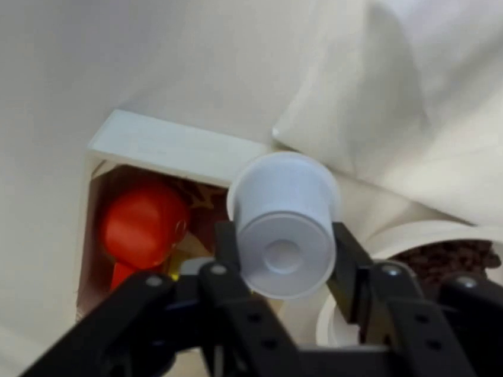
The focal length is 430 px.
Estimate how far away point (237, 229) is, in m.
0.160
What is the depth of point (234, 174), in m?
0.231
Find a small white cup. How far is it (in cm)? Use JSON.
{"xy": [282, 197], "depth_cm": 15.9}
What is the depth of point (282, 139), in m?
0.272
